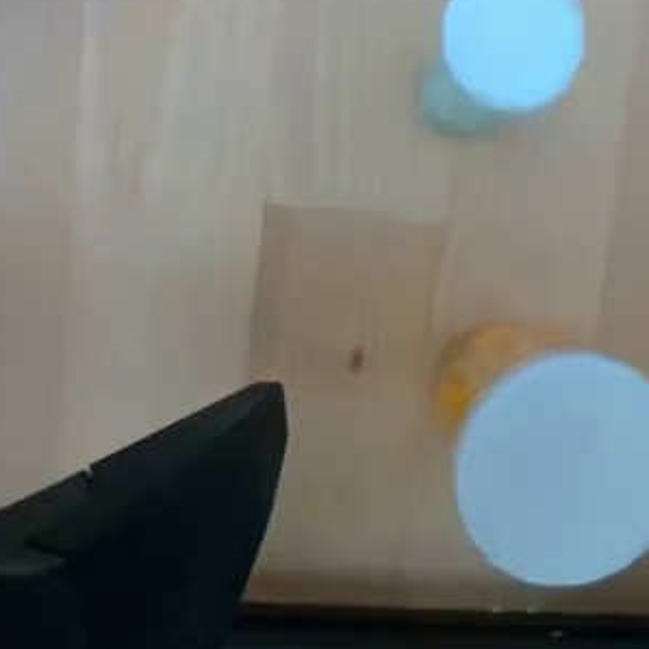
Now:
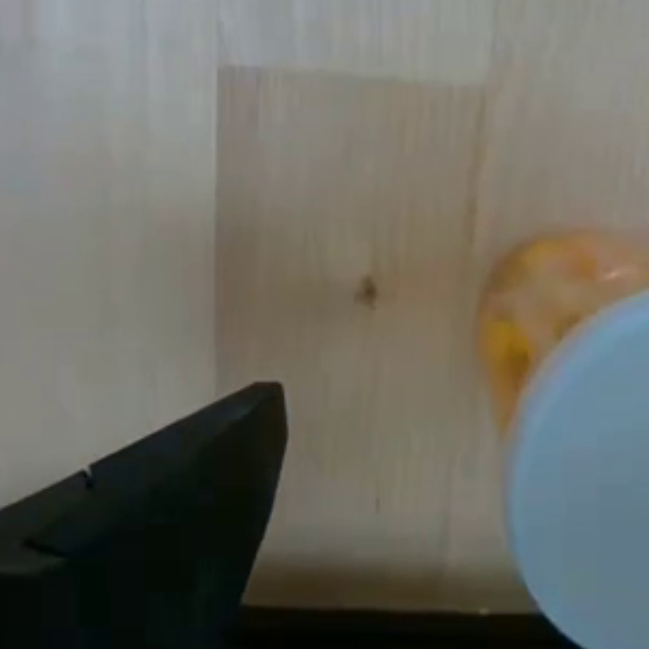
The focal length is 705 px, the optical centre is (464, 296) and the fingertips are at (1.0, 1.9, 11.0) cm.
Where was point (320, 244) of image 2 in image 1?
[325, 325]
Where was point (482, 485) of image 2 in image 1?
[436, 508]
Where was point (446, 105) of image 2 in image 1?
[414, 236]
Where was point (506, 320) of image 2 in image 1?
[458, 380]
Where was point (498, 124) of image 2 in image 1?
[449, 250]
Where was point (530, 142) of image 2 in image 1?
[472, 263]
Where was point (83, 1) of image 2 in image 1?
[178, 154]
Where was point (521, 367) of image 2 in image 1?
[462, 408]
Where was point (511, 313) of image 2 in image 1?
[456, 377]
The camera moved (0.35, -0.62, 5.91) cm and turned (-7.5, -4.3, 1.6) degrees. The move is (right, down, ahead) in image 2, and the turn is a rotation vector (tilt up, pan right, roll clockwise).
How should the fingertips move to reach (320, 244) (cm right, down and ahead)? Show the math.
Match in image 1: (325, 325)
Lens distortion: small
Corrected for the turn = (325, 325) rotated by (7.5, 4.3, -1.6) degrees = (379, 236)
Disparity in x = 379 − 320 = 59 px
Pixels from centre = 379 − 464 = -85 px
Depth = (focal length × move right − pixels from centre × move ahead) / disparity = (705 × 0.35 − (-85) × 5.91) / 59 = (246.75 − (-502.35)) / 59 = 749.1 / 59 = 12.7 cm
Right of the camera = (x − centre x) × depth / focal length = (320 − 464) × 12.7 / 705 = -2.6 cm
Down from the camera = (y − centre y) × depth / focal length = (244 − 296) × 12.7 / 705 = -0.9 cm
From the fingertips = (right, down, depth) − fingertips = (-2.6, -0.9, 12.7) − (1.0, 1.9, 11.0) = (-3.6, -2.8, 1.7) cm
Would the fingertips close on that exact spot? no
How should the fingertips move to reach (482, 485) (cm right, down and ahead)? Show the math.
Match in image 1: (436, 508)
Lens distortion: small
Corrected for the turn = (436, 508) rotated by (7.5, 4.3, -1.6) degrees = (494, 411)
Disparity in y = 411 − 485 = -74 px
Pixels from centre = 411 − 296 = 115 px
Depth = (focal length × move down − pixels from centre × move ahead) / disparity = (705 × (-0.62) − 115 × 5.91) / (-74) = (-437.1 − 679.65) / (-74) = -1116.75 / (-74) = 15.1 cm
Right of the camera = (x − centre x) × depth / focal length = (482 − 464) × 15.1 / 705 = 0.4 cm
Down from the camera = (y − centre y) × depth / focal length = (485 − 296) × 15.1 / 705 = 4.0 cm
From the fingertips = (right, down, depth) − fingertips = (0.4, 4.0, 15.1) − (1.0, 1.9, 11.0) = (-0.6, 2.1, 4.1) cm
Would the fingertips close on that exact spot? no
